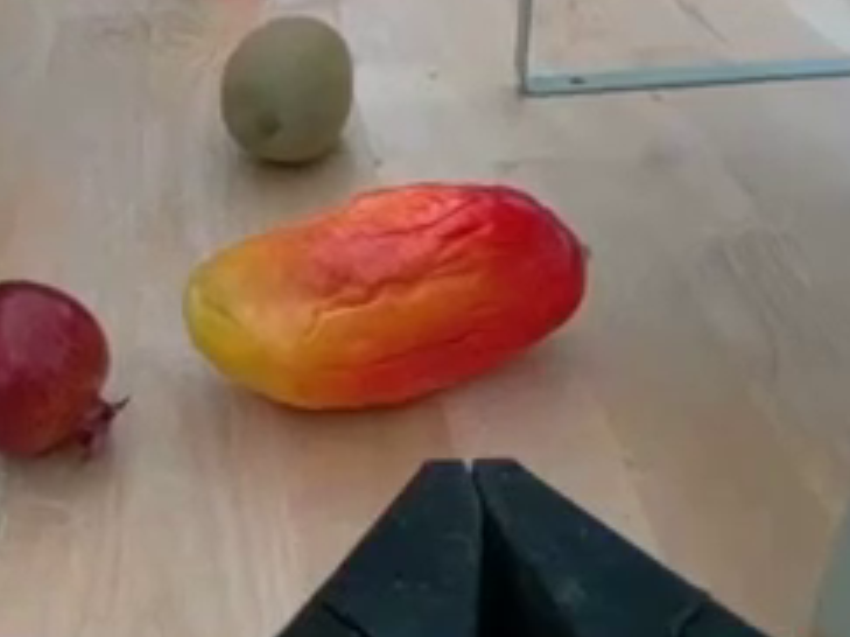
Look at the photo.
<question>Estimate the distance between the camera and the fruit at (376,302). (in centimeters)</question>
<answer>31.8</answer>
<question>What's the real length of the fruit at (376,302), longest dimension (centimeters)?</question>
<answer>11.5</answer>
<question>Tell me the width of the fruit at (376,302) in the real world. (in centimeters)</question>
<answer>6.1</answer>
